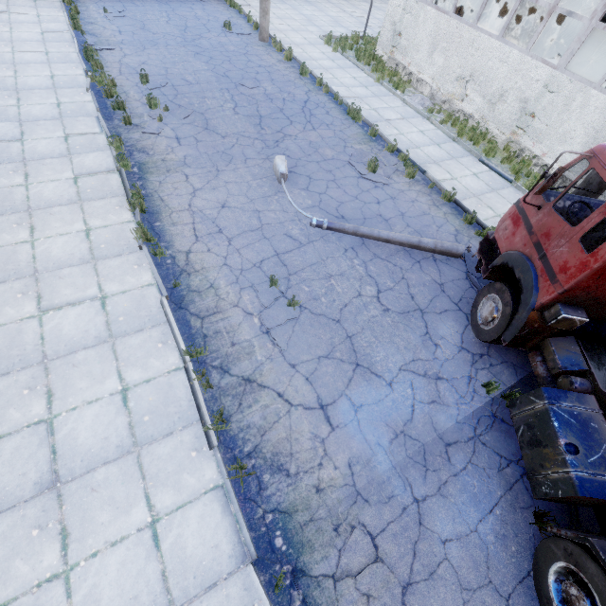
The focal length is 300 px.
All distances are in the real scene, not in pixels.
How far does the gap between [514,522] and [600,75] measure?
19.4m

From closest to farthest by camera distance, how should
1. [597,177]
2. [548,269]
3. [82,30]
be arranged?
[548,269], [597,177], [82,30]

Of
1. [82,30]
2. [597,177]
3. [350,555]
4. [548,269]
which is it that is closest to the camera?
[350,555]

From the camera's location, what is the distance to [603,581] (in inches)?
137

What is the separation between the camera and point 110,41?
496 inches

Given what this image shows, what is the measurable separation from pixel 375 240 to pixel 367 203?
1671 millimetres

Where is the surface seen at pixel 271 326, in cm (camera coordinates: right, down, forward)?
(-63, 46, 603)

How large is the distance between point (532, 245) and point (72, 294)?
850 centimetres

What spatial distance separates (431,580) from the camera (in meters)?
4.18

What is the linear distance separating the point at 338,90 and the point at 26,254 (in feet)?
42.2

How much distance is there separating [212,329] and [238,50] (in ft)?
48.7

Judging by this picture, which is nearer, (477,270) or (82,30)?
(477,270)

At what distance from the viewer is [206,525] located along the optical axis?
4125mm

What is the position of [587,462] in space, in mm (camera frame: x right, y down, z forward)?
(3668, 2057, 3906)

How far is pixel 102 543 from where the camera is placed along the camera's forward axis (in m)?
3.90

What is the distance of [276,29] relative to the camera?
16.7m

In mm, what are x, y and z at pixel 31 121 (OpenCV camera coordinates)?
(-7785, -5204, 8695)

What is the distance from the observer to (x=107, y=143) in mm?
8648

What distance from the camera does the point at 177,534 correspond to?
404 cm

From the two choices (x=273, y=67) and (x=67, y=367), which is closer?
(x=67, y=367)

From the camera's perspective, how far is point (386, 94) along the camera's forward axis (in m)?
13.8

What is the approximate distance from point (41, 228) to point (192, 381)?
505 centimetres
